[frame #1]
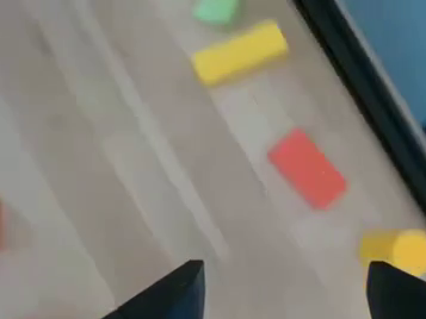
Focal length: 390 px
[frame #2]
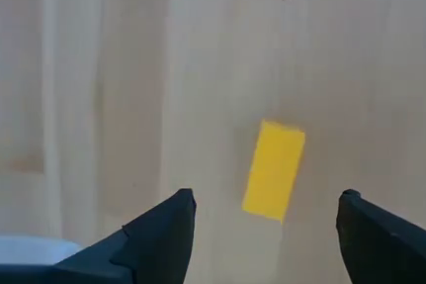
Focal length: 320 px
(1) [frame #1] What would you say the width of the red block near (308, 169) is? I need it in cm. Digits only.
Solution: 3.3
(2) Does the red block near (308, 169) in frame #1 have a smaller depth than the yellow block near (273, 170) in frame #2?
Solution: No.
